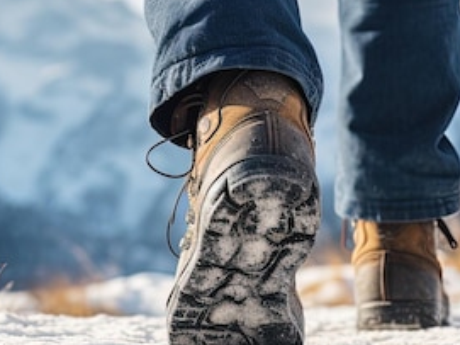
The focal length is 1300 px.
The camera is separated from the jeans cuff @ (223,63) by 1096 millimetres.
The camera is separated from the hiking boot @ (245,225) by 1077 millimetres.
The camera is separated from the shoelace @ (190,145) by 1169 millimetres.
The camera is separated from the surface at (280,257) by 1094 millimetres.
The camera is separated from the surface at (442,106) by 1407 millimetres.
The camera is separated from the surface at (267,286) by 1104 millimetres.
